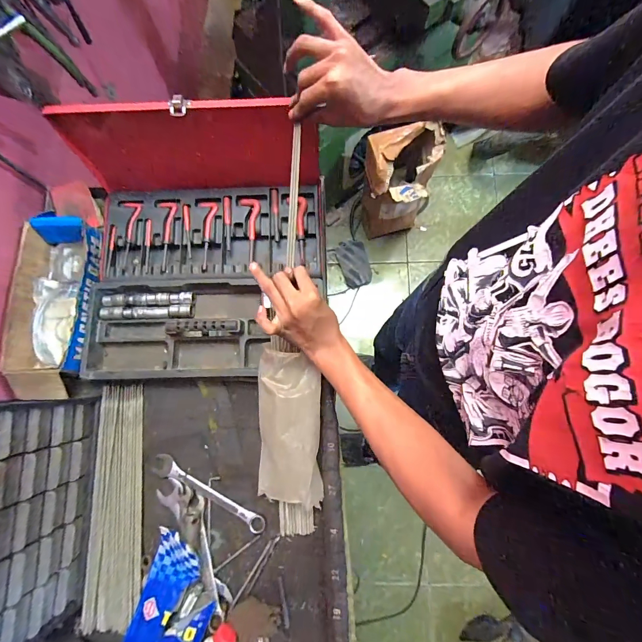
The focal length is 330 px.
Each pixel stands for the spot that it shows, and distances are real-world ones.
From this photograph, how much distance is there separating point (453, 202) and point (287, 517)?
132.6 centimetres

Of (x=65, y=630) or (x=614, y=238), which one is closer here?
(x=614, y=238)

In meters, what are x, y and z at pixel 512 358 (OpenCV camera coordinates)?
(0.154, 0.030, 0.262)

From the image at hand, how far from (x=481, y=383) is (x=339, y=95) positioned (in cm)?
34.2

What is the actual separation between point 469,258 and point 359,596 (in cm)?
124.3

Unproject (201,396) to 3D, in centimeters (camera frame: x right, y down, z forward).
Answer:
(-19.6, 12.4, 53.4)

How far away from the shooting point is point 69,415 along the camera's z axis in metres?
0.469

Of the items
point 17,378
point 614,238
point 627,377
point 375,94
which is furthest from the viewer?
point 17,378

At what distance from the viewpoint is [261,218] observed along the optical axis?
0.573 meters

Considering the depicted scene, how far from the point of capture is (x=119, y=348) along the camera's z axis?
54.9 centimetres

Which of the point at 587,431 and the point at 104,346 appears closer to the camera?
the point at 587,431

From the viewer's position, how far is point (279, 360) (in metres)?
0.460

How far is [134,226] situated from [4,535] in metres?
0.452

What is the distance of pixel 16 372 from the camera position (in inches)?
19.30

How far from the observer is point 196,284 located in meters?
0.547

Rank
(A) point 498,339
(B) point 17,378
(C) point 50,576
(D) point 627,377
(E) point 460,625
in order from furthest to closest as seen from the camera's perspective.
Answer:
(E) point 460,625, (B) point 17,378, (C) point 50,576, (A) point 498,339, (D) point 627,377

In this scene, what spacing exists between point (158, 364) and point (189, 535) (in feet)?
0.855

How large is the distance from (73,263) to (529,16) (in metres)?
2.017

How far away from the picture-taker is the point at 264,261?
0.562 meters

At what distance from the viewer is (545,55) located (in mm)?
336

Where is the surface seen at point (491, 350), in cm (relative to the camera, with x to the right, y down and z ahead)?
(14.7, 2.5, 28.1)

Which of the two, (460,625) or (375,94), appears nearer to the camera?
(375,94)

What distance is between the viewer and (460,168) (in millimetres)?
1399
